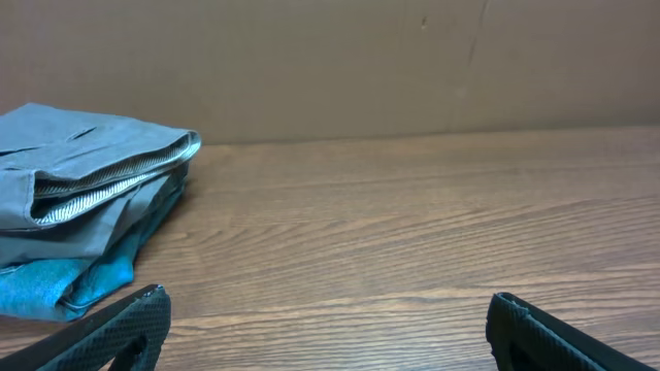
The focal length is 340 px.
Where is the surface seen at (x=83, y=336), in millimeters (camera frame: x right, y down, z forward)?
(-48, 29, 64)

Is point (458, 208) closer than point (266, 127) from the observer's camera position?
Yes

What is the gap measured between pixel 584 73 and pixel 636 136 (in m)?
0.17

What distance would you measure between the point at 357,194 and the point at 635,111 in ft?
2.25

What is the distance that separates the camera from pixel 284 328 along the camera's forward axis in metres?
0.28

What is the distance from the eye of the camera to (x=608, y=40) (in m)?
0.61

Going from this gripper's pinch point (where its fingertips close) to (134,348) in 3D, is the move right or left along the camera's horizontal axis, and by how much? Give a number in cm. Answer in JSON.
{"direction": "left", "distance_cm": 4.7}

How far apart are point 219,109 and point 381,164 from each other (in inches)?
11.41

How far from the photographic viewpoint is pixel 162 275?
329 millimetres

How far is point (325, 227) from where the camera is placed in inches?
15.74

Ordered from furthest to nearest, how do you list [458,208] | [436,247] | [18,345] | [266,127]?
1. [266,127]
2. [458,208]
3. [436,247]
4. [18,345]

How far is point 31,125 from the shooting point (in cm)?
37.7

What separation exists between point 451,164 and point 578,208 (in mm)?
182

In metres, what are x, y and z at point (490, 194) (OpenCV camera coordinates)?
(0.225, 0.011, 0.470)

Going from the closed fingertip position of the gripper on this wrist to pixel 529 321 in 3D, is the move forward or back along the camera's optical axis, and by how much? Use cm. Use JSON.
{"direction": "back", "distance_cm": 1.8}

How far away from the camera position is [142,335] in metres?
0.08

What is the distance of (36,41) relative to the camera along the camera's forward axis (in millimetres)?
480

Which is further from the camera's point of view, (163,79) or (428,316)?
(163,79)

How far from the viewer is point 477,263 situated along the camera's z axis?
35.1cm

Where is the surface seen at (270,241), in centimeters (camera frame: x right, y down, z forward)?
(-6.7, 6.2, 37.6)

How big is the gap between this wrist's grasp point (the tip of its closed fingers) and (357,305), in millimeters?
221

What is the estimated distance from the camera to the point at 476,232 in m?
0.40

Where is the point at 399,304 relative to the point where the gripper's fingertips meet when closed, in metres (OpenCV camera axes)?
(0.063, 0.074, 0.208)

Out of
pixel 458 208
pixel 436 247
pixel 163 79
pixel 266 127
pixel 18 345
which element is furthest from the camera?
pixel 266 127

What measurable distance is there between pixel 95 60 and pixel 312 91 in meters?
0.34

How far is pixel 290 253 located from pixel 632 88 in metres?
0.78

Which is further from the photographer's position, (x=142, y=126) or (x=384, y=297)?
(x=142, y=126)
